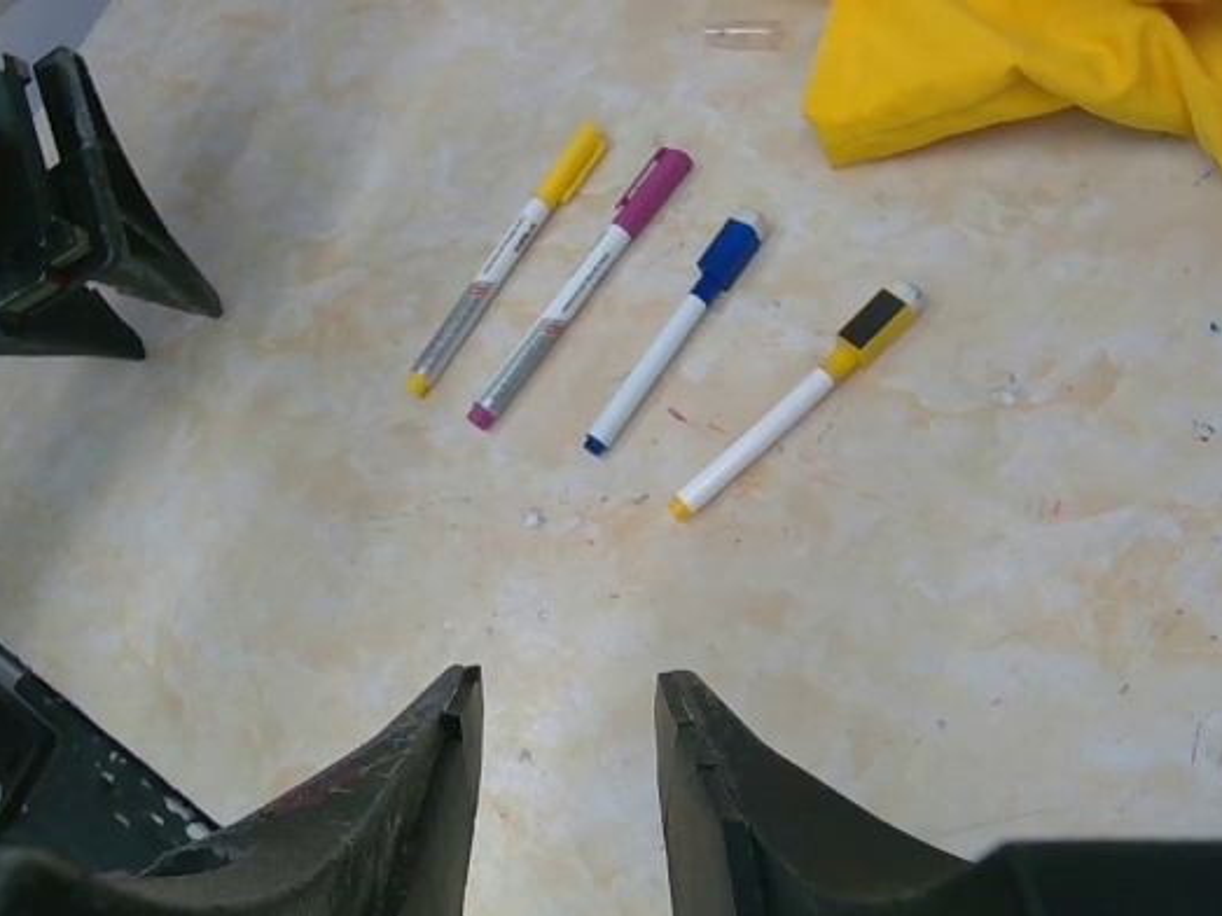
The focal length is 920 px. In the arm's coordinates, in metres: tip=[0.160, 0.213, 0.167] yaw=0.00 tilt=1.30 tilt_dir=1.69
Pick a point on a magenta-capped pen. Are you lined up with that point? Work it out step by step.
Magenta-capped pen: at (669, 164)
Spot straight below the gripper: (772, 817)
Error right in the picture ≈ -0.019 m
Error up in the picture ≈ 0.256 m
Picture right, in the arm's axes = (cos(yaw), sin(yaw)) = (cos(0.00), sin(0.00)) = (1.000, 0.000)
Picture up, in the arm's axes = (-sin(yaw), cos(yaw)) = (0.000, 1.000)
Move = error right × picture right + error up × picture up = -0.019 × (1.000, 0.000) + 0.256 × (0.000, 1.000) = (-0.019, 0.256) m
New position = tip + move = (0.160, 0.213) + (-0.019, 0.256) = (0.141, 0.469) m
Distance to move = √((-0.019)² + 0.256²) = 0.257 m
Lined up (within 0.02 m)? 0.257 ≥ 0.02, so no
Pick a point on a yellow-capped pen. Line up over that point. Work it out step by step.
Yellow-capped pen: at (585, 150)
Spot straight below the gripper: (772, 817)
Error right in the picture ≈ -0.057 m
Error up in the picture ≈ 0.280 m
Picture right, in the arm's axes = (cos(yaw), sin(yaw)) = (cos(0.00), sin(0.00)) = (1.000, 0.000)
Picture up, in the arm's axes = (-sin(yaw), cos(yaw)) = (0.000, 1.000)
Move = error right × picture right + error up × picture up = -0.057 × (1.000, 0.000) + 0.280 × (0.000, 1.000) = (-0.057, 0.280) m
New position = tip + move = (0.160, 0.213) + (-0.057, 0.280) = (0.103, 0.493) m
Distance to move = √((-0.057)² + 0.280²) = 0.286 m
Lined up before the move (within 0.02 m)? 0.286 ≥ 0.02, so no
